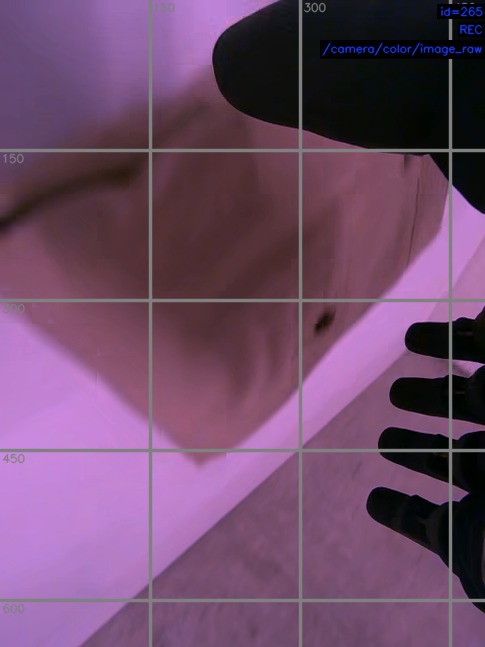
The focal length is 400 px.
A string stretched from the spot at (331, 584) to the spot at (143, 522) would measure 39 cm.
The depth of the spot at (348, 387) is 72 cm.
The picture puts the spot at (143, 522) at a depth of 41 cm.
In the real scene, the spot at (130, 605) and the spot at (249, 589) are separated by 18 cm, point to point.
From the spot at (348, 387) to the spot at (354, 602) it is 33 cm.
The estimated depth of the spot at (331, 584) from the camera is 62 cm.
